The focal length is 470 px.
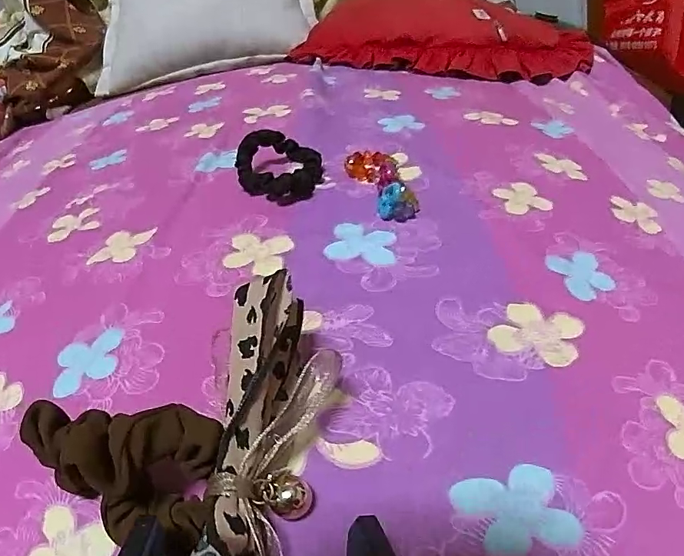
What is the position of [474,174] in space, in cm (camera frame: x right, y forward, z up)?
(8.9, 30.5, 7.2)

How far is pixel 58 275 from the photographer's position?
0.253m

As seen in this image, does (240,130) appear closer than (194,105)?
Yes

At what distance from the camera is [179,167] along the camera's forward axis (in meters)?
0.350

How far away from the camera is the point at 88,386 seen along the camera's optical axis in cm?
18.1

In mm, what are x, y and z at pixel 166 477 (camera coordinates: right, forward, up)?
(-53, 128, -60)

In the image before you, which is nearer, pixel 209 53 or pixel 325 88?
pixel 325 88

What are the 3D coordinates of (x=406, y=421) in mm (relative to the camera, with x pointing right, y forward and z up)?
(23, 160, -49)

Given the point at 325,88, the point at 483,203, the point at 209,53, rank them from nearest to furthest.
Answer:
the point at 483,203
the point at 325,88
the point at 209,53

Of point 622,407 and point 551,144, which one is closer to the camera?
point 622,407

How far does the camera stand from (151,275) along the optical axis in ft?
0.785

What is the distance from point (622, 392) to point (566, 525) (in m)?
0.067

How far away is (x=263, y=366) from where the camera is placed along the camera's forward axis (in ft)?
0.452

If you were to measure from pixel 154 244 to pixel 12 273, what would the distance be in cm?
11.0

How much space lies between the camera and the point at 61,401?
0.574 feet

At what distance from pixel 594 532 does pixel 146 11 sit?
98.0 cm

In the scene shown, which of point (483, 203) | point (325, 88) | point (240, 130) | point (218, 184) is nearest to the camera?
point (483, 203)

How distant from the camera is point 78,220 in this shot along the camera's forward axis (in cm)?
30.7

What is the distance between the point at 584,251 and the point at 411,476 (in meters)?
0.168

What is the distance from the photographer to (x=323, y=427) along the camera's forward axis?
0.524 feet

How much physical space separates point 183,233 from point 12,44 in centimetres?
90.3

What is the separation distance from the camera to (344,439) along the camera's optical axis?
0.511 ft

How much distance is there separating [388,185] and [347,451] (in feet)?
0.514
